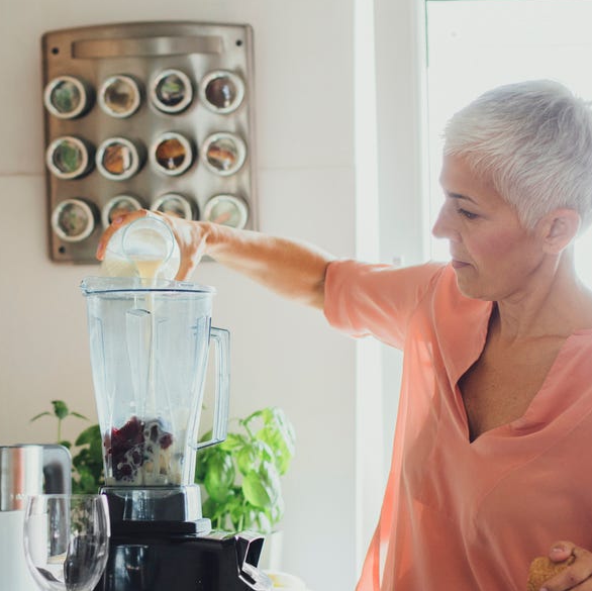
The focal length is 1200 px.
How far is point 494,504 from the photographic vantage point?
133 centimetres

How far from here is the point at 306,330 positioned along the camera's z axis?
2.14 metres

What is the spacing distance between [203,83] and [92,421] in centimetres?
64

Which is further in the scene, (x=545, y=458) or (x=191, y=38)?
(x=191, y=38)

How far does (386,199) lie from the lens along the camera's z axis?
2.30 metres

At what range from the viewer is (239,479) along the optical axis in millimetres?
2019

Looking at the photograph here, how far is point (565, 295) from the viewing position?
4.74 feet

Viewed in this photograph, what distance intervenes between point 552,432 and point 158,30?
47.1 inches

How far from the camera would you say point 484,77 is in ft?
7.70

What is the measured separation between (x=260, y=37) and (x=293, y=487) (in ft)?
2.68

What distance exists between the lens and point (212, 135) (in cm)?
218

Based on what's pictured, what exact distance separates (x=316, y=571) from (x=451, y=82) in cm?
98

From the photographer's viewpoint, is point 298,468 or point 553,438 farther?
point 298,468

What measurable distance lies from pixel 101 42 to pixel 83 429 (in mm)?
706

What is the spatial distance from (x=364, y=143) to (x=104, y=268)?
32.6 inches

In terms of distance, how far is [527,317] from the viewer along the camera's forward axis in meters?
1.46

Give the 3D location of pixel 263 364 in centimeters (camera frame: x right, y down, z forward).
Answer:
(-6, 12, 216)

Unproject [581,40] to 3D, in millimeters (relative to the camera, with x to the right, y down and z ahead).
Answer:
(557, -496, 2326)

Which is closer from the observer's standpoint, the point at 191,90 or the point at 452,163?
the point at 452,163

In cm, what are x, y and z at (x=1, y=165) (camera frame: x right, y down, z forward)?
(-55, -24, 225)

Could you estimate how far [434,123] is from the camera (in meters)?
2.34
